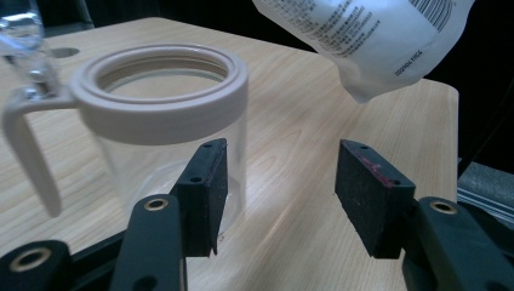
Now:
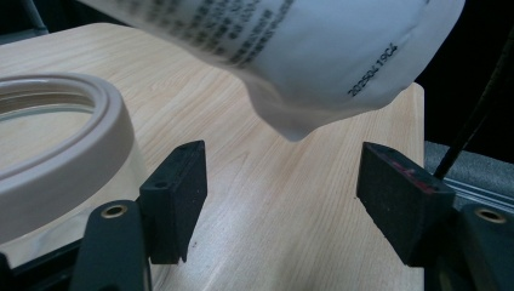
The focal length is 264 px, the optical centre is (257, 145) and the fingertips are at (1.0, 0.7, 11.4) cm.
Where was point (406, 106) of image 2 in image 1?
[441, 105]
